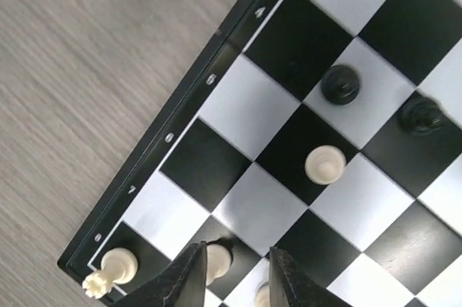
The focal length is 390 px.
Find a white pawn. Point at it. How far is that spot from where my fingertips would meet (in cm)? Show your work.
Where the fingertips would meet: pixel (235, 256), depth ≈ 14.9 cm
White pawn: pixel (119, 265), depth ≈ 18.5 cm
Forward = object depth - fingertip depth = 18.5 - 14.9 = 3.6 cm
Right of the fingertips ≈ -5.5 cm
Down from the fingertips ≈ 0.9 cm
Total distance = sqrt(forward^2 + right^2 + down^2) = sqrt(3.6^2 + (-5.5)^2 + 0.9^2) = 6.6 cm
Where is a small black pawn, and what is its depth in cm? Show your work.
Location: (340, 80)
Opposite edges: (340, 65), (340, 104)
Span in pixels = 104 - 65 = 39 px
Real span ≈ 1.5 cm
Distance = focal length * real span / span in pixels = 390 * 1.5 / 39 = 15.0 cm
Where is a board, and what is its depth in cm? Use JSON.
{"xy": [409, 235], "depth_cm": 16.7}
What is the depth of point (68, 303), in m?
0.23
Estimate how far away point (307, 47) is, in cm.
15.5
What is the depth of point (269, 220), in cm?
17.6
